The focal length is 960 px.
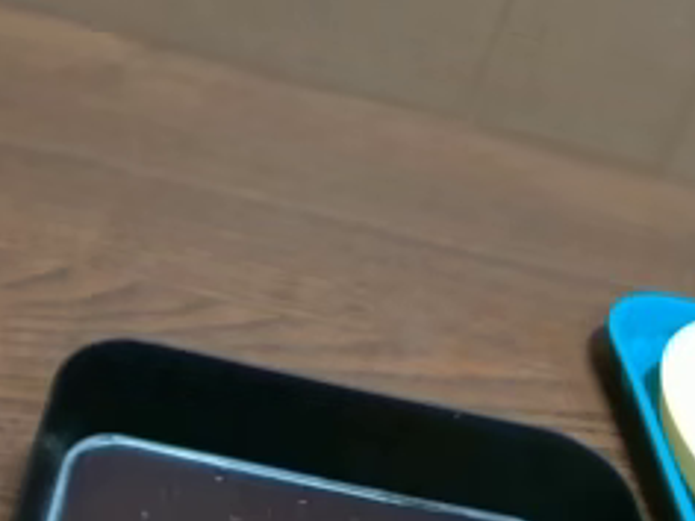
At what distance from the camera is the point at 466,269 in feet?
1.591

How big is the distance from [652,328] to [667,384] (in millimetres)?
69

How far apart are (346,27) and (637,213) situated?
0.707 ft

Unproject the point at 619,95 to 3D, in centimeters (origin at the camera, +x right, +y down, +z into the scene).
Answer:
(17.9, -11.0, 64.1)

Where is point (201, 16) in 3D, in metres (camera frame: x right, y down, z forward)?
(-0.093, -0.155, 0.593)

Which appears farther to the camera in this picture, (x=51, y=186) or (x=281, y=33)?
(x=281, y=33)

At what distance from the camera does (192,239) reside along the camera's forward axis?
1.418 ft

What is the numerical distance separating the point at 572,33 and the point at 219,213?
0.941ft

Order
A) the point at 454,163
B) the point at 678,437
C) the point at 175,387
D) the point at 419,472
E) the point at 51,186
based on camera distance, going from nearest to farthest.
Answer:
the point at 175,387 < the point at 419,472 < the point at 678,437 < the point at 51,186 < the point at 454,163

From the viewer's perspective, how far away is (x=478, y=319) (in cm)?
45.4

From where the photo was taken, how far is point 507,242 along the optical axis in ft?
1.711

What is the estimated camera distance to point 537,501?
342 millimetres

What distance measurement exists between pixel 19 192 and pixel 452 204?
236 mm

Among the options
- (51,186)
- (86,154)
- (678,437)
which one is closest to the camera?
(678,437)

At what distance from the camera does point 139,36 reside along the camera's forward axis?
0.595 m

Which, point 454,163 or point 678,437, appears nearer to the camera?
point 678,437

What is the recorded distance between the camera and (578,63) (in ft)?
2.054

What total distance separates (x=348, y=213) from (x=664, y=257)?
195 millimetres

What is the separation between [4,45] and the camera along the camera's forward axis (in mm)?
531

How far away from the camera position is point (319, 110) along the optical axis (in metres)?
0.587

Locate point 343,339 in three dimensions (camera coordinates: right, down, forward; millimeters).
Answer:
(-3, 33, 408)

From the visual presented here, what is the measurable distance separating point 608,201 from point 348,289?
237 mm

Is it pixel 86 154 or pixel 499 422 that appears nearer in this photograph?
pixel 499 422
